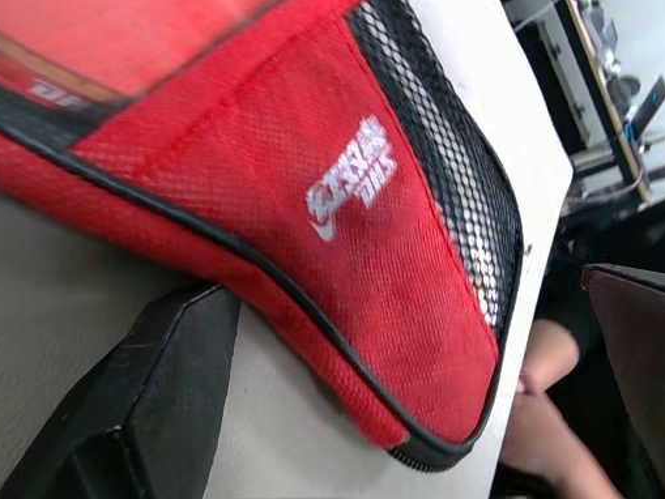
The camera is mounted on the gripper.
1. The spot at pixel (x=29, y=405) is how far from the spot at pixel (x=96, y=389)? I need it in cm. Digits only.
2.2
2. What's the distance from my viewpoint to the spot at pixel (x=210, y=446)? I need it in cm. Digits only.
8.4
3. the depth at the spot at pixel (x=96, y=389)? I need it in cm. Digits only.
6.5
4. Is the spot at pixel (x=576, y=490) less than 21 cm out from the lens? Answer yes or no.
No
